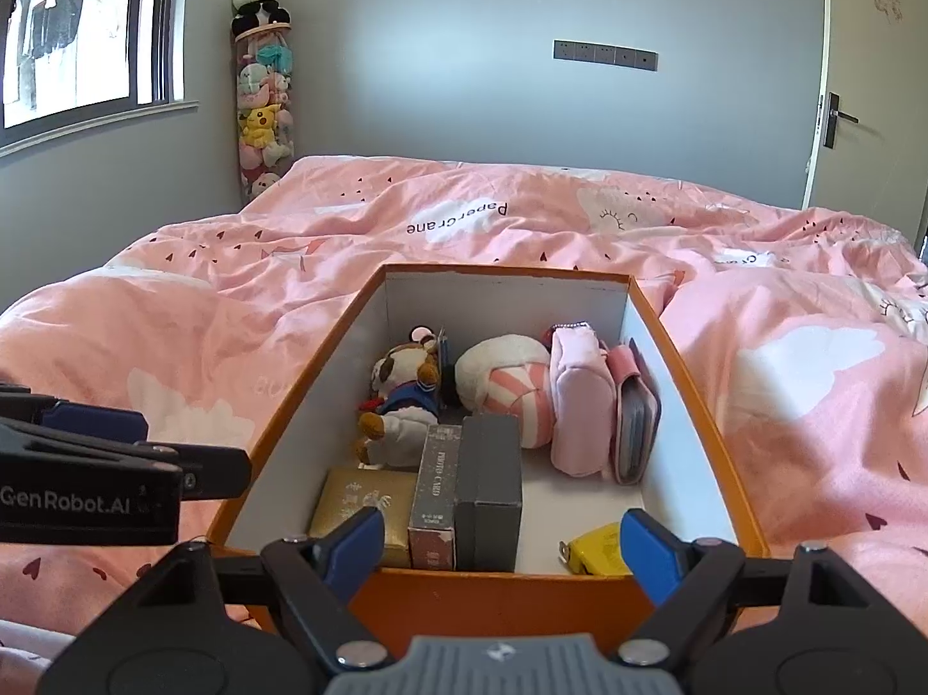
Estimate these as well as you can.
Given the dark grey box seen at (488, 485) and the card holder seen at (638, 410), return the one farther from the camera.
card holder

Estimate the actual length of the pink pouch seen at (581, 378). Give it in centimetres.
11.4

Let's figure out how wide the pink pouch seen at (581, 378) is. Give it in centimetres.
4.1

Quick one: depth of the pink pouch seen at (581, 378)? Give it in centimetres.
30.7

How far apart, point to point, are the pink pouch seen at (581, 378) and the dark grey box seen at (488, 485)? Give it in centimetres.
10.4

